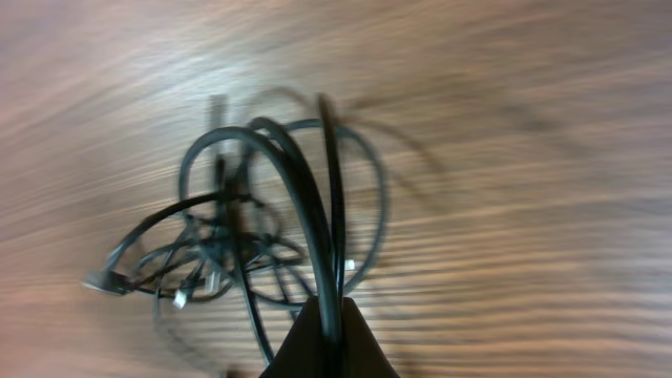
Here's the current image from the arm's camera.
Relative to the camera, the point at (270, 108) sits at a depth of 18.5 cm.
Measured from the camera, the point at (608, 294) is 15.3 cm away.
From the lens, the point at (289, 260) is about 20.7 cm away.
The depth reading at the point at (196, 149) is 20.4 cm.
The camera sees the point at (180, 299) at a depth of 24.7 cm.
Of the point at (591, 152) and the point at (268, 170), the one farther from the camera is the point at (268, 170).
